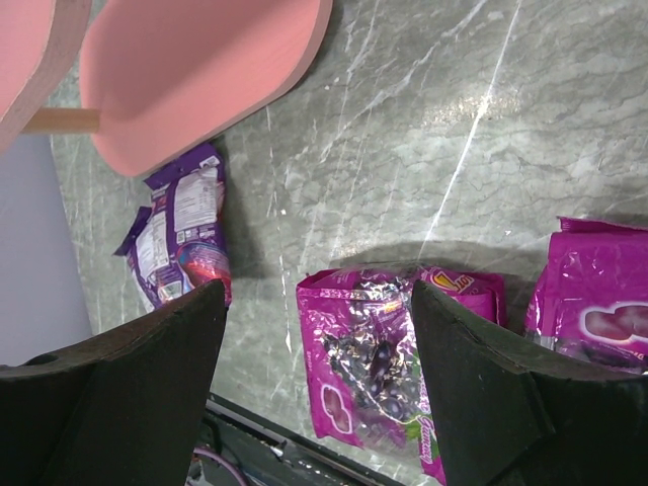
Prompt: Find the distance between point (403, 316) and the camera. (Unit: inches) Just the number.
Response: 10.6

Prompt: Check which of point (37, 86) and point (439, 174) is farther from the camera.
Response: point (439, 174)

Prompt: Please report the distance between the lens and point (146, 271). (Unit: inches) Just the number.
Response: 19.1

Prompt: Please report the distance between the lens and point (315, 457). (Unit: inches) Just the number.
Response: 17.5

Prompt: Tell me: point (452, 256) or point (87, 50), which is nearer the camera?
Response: point (452, 256)

